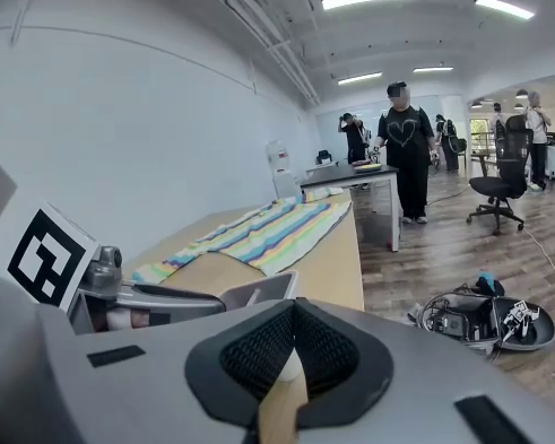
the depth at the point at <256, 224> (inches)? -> From the viewpoint of this photo, the point at <256, 224> is 26.8 in away.
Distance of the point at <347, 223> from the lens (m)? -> Relative to the camera, the point at <347, 223> sits at a depth of 0.456 m.
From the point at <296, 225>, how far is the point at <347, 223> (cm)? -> Going straight from the point at <296, 225> to the point at <347, 223> covers 16.0 cm.
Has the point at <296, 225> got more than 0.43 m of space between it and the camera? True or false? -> True
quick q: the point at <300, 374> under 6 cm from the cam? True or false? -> False
